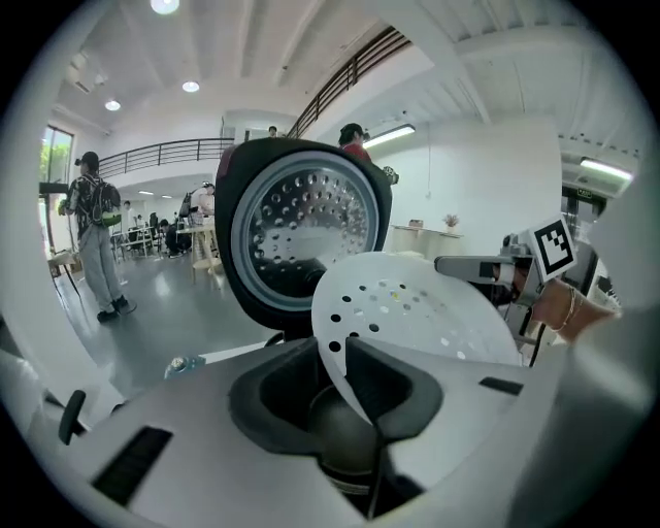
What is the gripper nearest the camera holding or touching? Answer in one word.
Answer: Disc
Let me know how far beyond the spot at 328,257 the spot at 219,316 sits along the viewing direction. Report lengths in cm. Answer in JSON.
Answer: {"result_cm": 99}
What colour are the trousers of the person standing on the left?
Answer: The person's trousers are grey.
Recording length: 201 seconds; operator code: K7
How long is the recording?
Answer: The recording is 201 seconds long.
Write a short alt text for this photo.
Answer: A wrist-camera view of a gripper at a white disc with holes, in front of an open dark lid in a bright, high-ceilinged room.
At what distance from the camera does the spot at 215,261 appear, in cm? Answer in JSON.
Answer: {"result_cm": 173}
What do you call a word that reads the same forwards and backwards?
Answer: A word that reads the same in both directions is called a palindrome.
